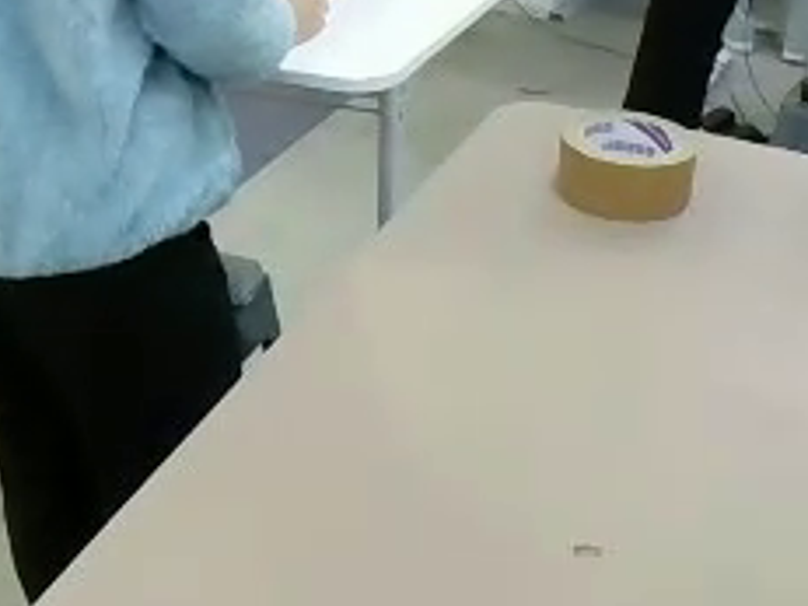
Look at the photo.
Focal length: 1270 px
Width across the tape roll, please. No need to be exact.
About 10 centimeters
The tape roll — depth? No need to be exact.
About 93 centimeters
